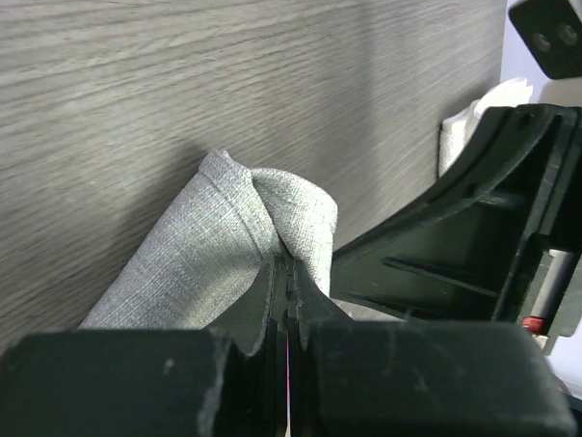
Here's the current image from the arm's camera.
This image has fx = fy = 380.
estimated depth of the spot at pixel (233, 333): 7.7cm
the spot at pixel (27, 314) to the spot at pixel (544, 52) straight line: 22.9cm
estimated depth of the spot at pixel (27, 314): 10.9cm
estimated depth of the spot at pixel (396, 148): 27.0cm
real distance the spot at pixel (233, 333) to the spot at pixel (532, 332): 13.0cm
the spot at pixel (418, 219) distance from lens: 16.1cm
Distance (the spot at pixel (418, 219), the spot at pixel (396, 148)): 12.2cm
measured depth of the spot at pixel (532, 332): 14.8cm
